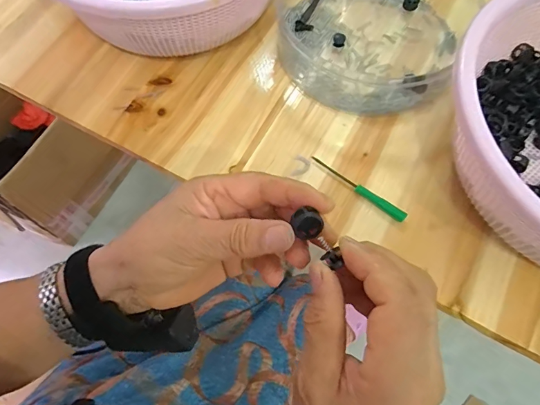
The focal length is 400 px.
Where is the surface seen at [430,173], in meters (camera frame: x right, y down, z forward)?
(0.149, -0.027, 0.378)

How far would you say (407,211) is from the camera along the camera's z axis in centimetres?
36.0

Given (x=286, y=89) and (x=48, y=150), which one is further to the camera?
(x=48, y=150)

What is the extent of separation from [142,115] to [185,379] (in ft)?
0.972

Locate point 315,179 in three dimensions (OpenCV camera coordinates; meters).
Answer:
(0.042, -0.022, 0.371)

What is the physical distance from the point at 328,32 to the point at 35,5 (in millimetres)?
353

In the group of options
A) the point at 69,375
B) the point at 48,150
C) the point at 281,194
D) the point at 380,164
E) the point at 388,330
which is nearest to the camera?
the point at 388,330

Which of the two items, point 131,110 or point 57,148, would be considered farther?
point 57,148

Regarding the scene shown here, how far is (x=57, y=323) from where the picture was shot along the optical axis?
0.840 ft

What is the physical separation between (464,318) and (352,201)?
5.07 inches

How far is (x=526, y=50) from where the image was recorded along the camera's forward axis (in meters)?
0.379

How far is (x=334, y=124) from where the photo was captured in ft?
1.305

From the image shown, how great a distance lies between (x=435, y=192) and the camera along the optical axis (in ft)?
1.212

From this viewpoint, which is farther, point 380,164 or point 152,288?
point 380,164

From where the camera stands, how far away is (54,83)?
0.415 metres

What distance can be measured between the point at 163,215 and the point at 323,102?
0.236 meters

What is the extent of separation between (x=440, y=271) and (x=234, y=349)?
294 millimetres

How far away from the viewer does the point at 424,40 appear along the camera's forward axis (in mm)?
440

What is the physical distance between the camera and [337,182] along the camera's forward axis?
0.371 metres

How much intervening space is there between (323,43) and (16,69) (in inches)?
13.16

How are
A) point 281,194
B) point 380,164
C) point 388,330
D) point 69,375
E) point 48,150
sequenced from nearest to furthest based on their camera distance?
point 388,330 < point 281,194 < point 380,164 < point 69,375 < point 48,150

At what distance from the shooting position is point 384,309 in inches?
7.14

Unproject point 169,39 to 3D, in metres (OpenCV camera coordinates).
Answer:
(-0.097, -0.158, 0.379)
